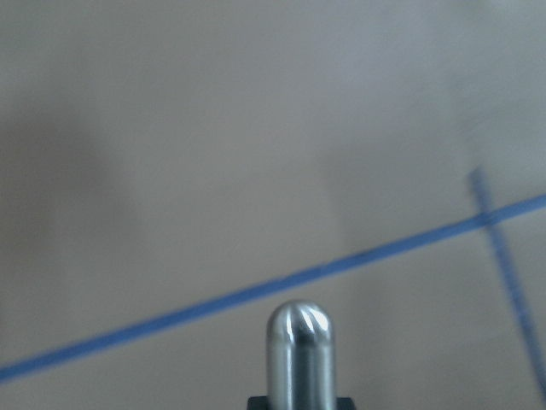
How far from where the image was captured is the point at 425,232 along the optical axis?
257 mm

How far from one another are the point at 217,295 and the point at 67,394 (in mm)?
101

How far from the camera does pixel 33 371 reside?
22.7 centimetres

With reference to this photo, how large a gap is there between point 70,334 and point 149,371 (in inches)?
2.02

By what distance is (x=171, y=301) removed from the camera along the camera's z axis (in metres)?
0.24

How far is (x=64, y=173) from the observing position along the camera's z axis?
0.24 metres

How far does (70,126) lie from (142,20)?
8.4cm

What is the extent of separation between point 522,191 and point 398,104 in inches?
4.00

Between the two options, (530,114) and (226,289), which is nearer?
(226,289)

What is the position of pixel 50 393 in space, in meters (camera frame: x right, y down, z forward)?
(-0.128, 0.107, 0.226)

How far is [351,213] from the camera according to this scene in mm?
255

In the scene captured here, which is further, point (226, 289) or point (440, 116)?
point (440, 116)

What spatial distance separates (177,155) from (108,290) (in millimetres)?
92

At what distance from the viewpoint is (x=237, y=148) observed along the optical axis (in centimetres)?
25.5

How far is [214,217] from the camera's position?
248mm

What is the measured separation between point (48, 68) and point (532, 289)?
1.120 ft

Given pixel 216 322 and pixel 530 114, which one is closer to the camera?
pixel 216 322

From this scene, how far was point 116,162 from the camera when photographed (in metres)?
0.25

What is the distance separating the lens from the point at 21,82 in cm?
24.8

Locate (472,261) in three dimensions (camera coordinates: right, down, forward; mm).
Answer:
(128, 35, 256)

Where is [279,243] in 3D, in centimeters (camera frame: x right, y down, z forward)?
(0.4, 2.2, 24.9)
